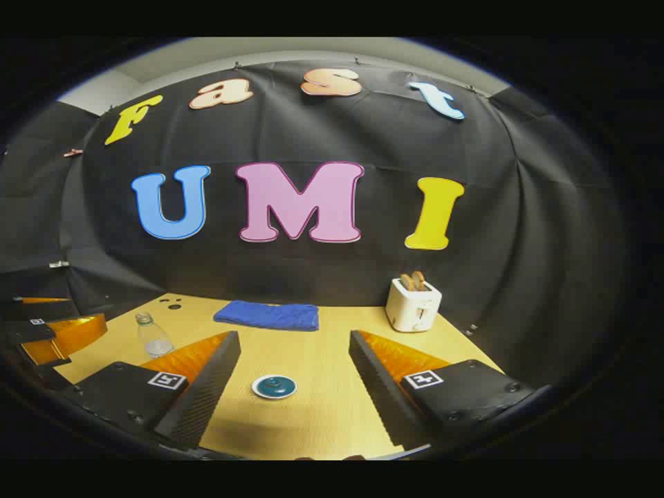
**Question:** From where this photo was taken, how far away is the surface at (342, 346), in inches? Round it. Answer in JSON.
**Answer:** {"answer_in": 24}

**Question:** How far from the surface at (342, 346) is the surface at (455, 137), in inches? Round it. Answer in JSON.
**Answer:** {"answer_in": 35}

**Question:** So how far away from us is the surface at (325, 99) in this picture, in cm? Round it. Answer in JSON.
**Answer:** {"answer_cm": 58}

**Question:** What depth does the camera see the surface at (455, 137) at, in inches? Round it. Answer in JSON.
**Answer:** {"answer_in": 26}

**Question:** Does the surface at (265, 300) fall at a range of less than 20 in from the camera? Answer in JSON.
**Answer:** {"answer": false}

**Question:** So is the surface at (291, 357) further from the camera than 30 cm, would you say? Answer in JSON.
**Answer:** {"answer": true}

